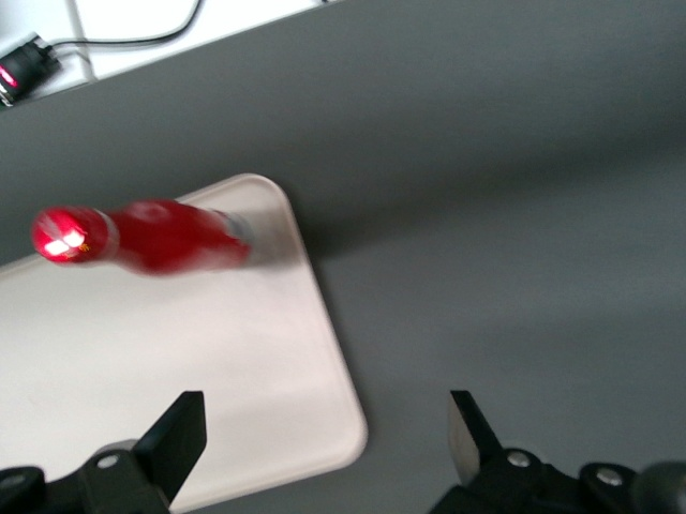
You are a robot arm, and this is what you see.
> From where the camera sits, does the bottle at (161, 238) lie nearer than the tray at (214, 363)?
Yes.
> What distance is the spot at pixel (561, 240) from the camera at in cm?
33.5 centimeters or so.
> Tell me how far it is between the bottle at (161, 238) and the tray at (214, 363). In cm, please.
approx 18.9 centimeters
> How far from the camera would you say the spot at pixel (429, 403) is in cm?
Roughly 35.0 centimeters from the viewpoint.
